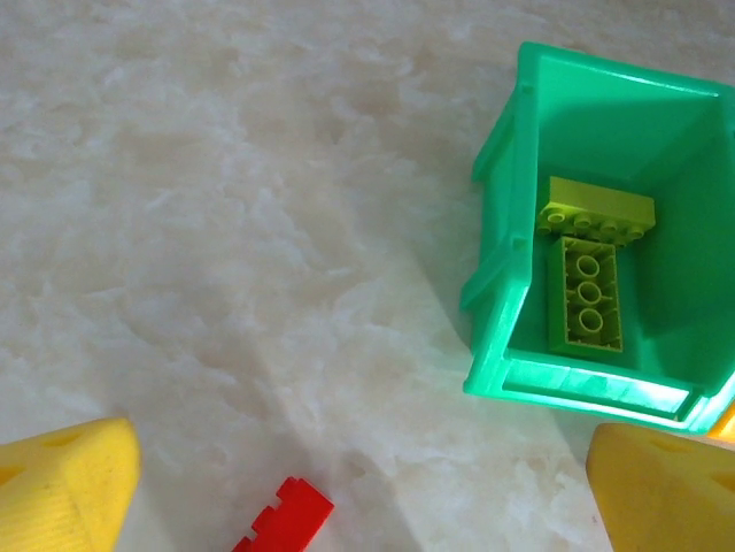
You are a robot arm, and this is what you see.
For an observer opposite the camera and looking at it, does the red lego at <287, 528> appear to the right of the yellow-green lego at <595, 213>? yes
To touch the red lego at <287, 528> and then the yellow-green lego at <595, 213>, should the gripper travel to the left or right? right
